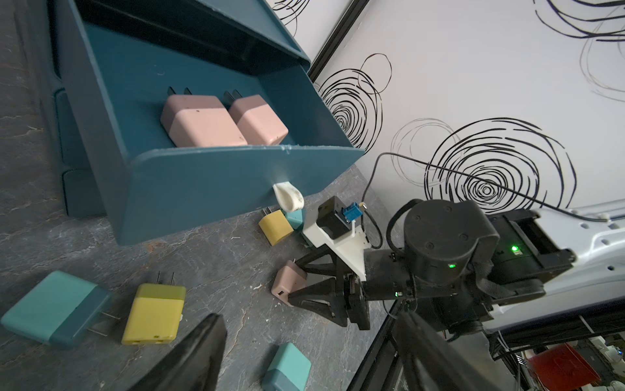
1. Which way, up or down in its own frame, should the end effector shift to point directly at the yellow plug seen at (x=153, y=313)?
down
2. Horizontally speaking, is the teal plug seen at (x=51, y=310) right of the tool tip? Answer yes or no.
No
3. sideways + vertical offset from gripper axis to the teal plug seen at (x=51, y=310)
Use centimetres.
left 19.6; down 5.7
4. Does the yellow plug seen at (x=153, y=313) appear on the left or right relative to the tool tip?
left
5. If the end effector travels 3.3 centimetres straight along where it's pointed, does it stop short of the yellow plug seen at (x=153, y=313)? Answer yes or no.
Yes
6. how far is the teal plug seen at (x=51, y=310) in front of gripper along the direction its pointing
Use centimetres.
4.9
